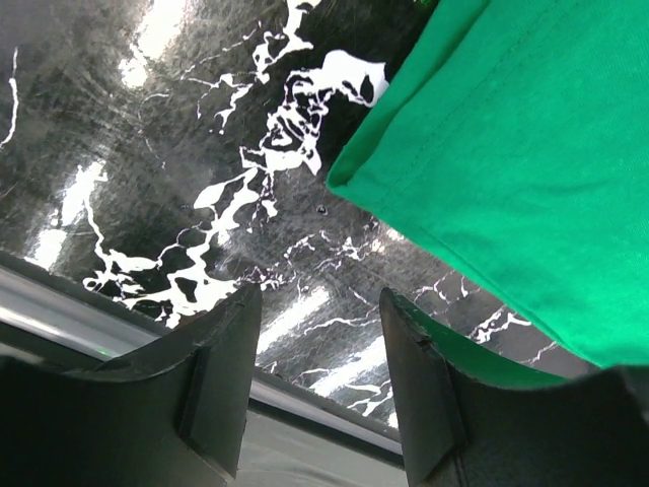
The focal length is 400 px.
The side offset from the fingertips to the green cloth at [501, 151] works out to six centimetres to the right.
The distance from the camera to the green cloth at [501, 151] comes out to thirteen centimetres.
